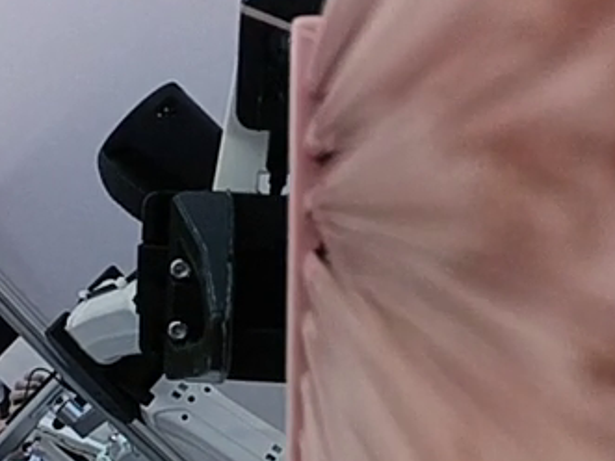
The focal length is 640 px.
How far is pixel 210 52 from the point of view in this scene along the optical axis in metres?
0.642

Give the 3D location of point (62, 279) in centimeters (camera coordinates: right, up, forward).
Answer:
(-30.2, -5.8, 74.9)

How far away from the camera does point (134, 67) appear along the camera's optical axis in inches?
25.86

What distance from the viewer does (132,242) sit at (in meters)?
0.720

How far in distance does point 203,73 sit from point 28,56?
21.3 centimetres

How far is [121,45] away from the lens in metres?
0.651

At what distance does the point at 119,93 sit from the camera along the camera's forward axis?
2.191ft

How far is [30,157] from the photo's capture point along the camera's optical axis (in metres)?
0.706

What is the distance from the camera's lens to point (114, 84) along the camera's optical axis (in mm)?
665

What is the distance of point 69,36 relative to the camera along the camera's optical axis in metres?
0.656

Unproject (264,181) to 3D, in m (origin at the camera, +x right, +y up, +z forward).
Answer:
(-0.016, 0.019, 0.244)

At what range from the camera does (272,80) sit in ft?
0.715

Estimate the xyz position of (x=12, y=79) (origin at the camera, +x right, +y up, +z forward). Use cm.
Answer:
(-34.2, 18.1, 68.1)
